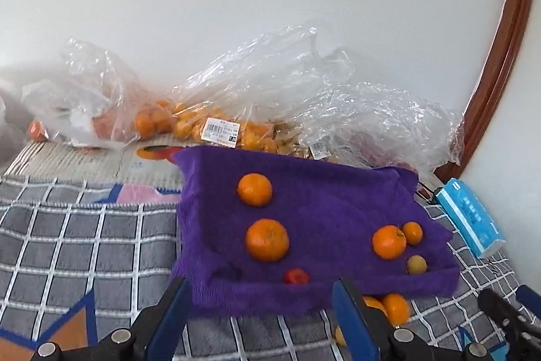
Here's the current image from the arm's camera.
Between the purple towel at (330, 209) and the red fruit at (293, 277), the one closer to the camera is the red fruit.
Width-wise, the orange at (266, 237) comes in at 4.1 cm.
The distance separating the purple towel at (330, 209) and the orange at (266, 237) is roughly 14.1 cm.
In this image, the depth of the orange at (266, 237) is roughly 25.0 cm.
